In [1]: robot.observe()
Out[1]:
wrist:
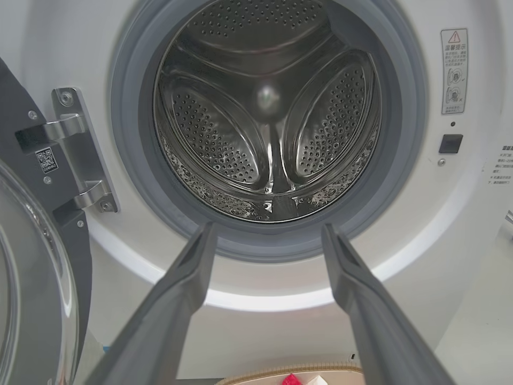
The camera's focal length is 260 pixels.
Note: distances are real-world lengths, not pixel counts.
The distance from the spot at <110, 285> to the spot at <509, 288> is 90cm.
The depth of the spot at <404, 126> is 25cm.
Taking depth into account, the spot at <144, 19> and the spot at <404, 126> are 25cm apart.
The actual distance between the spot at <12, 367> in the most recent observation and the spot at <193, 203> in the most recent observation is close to 21cm.
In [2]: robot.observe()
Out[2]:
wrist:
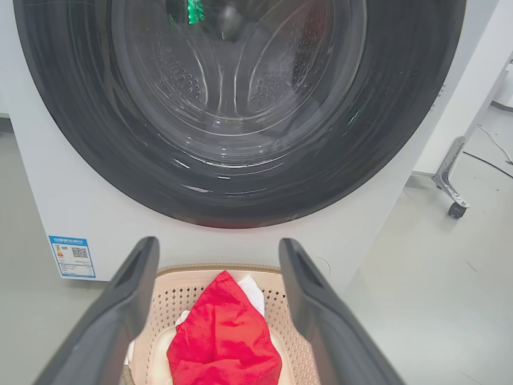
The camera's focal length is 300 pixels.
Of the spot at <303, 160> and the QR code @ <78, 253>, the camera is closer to the spot at <303, 160>.
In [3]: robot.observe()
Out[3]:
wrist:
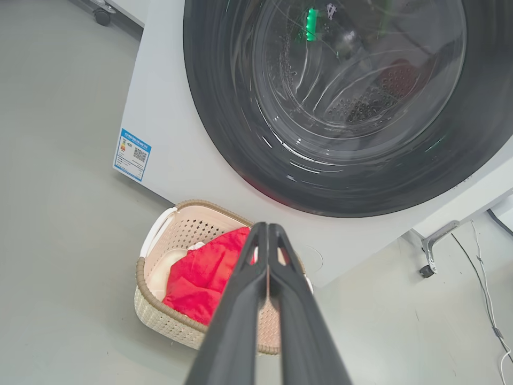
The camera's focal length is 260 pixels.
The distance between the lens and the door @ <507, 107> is 30cm.
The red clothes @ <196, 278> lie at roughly 45cm from the camera.
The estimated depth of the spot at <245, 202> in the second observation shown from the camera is 42cm.
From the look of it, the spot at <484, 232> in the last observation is 198cm from the camera.
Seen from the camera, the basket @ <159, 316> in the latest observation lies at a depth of 31cm.
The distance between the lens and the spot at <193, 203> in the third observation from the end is 33cm.
